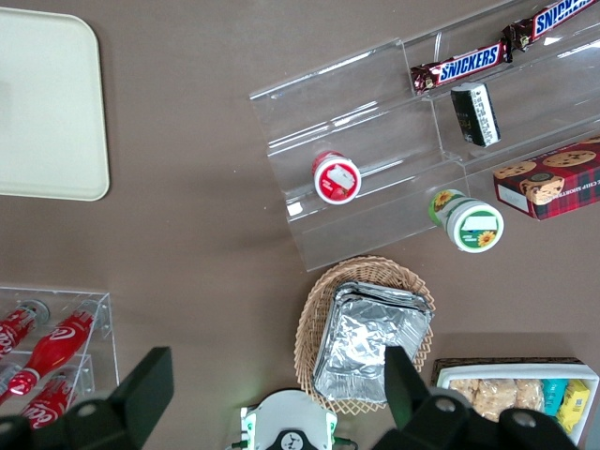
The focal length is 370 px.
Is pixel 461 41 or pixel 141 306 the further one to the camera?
pixel 141 306

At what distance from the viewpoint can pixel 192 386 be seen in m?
0.700

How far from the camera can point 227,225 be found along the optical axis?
2.001ft

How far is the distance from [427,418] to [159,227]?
578 mm

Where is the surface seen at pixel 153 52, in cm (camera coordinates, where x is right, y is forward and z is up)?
(-21.3, 52.3, 23.7)

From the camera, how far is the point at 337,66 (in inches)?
21.13

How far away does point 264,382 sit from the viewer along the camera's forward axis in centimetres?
70.2

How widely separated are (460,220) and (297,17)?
1.174 feet

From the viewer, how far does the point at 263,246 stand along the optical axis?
625 mm

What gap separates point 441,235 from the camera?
62.3 cm

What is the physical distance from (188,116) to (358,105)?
9.96 inches

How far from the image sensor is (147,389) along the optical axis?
0.392ft

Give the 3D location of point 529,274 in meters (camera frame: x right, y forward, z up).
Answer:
(0.391, 0.655, -0.091)

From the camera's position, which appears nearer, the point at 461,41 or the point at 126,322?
the point at 461,41

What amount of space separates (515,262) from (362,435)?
443 mm

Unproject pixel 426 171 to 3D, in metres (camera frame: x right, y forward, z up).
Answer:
(0.188, 0.582, 0.080)

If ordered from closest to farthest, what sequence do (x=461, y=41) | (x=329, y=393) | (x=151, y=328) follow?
(x=461, y=41)
(x=329, y=393)
(x=151, y=328)

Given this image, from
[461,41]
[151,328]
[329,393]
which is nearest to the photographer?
[461,41]

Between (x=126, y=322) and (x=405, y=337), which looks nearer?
(x=405, y=337)

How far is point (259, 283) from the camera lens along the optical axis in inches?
25.34

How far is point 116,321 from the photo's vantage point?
2.149ft

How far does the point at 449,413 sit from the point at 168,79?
21.96 inches

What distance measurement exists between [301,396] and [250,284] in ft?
0.792
